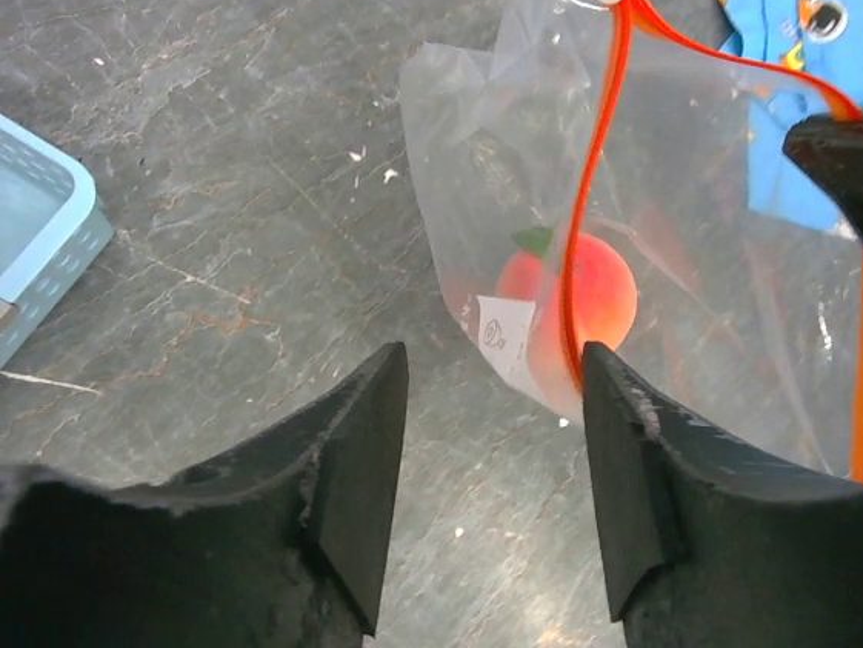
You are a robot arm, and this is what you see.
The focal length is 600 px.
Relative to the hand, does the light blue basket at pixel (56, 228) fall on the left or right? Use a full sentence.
To reach the light blue basket at pixel (56, 228), the hand has to go left.
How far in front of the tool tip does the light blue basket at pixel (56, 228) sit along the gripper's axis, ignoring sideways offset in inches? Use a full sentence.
The approach depth from the fingertips to the light blue basket at pixel (56, 228) is about 4.1 inches.
